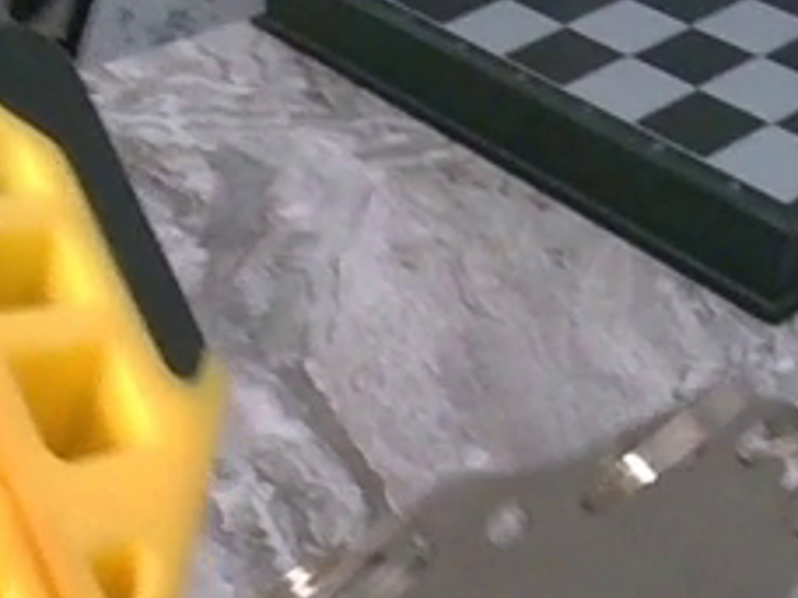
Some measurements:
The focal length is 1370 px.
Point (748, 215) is 3.8 cm above the table.
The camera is 35.0 cm above the table.
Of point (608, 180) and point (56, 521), point (56, 521) is higher.
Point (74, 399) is 27.6 cm above the table.
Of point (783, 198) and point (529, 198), point (529, 198) is lower.
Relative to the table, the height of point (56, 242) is 28.3 cm.
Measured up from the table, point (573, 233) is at 0.0 cm.
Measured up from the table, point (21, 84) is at 28.9 cm.
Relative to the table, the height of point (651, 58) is 4.1 cm.
